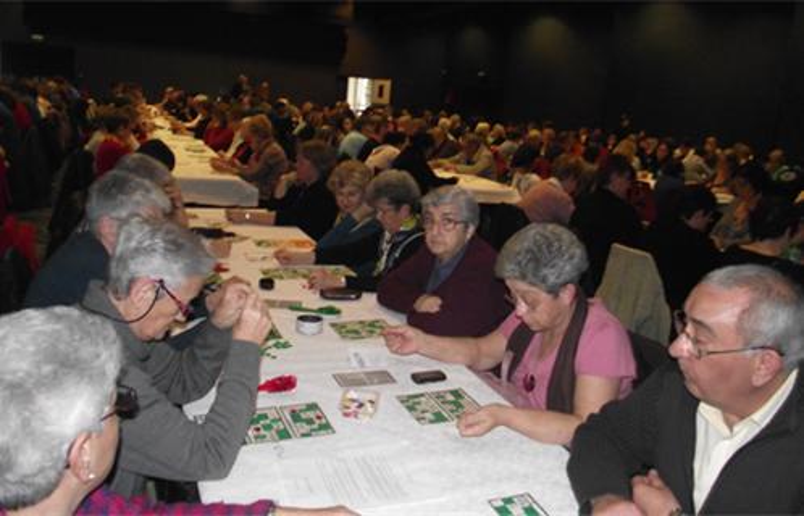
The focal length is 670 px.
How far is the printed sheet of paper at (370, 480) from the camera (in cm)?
162.7
